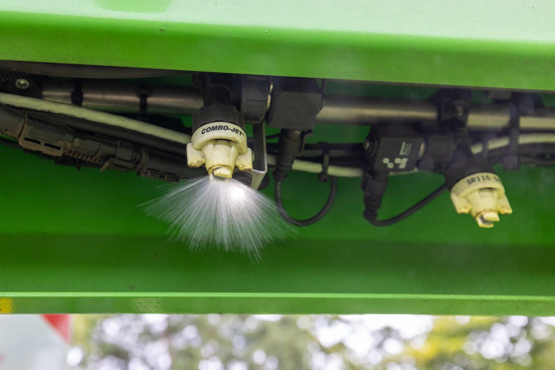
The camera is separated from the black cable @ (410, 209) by 80 centimetres.
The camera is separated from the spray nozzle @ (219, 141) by 60 centimetres.
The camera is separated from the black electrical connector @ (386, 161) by 75 centimetres.
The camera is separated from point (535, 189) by 86 centimetres.
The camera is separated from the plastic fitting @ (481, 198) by 71 centimetres.
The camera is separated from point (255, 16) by 56 centimetres.
